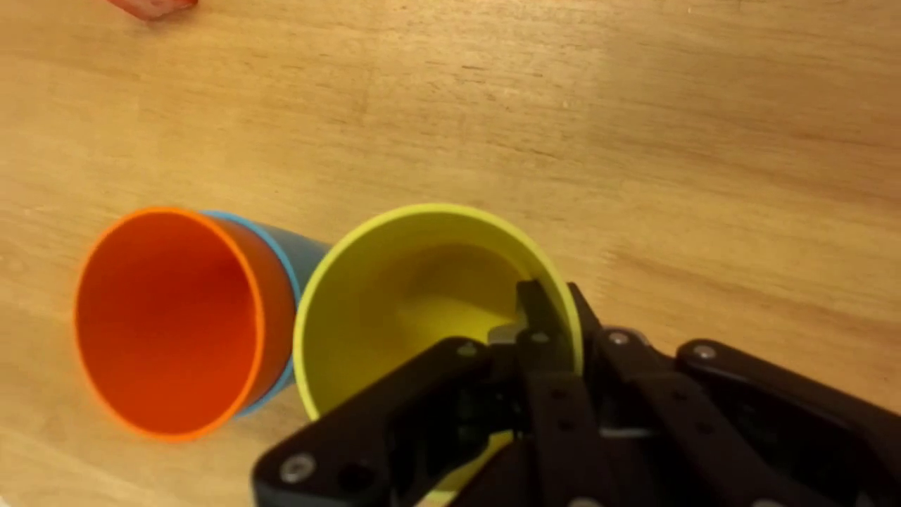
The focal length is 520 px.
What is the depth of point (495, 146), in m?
0.244
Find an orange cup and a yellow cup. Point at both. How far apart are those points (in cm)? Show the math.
Orange cup: at (186, 308), depth ~ 22.0 cm
Yellow cup: at (411, 286), depth ~ 21.1 cm
Offset across the image ~ 9.7 cm
Depth offset = 22.0 - 21.1 = 0.9 cm
Straight-line distance = sqrt(offset across the image**2 + depth offset**2) = sqrt(9.7**2 + 0.9**2) = 9.7 cm
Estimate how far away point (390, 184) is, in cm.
25.8
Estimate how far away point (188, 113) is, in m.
0.288
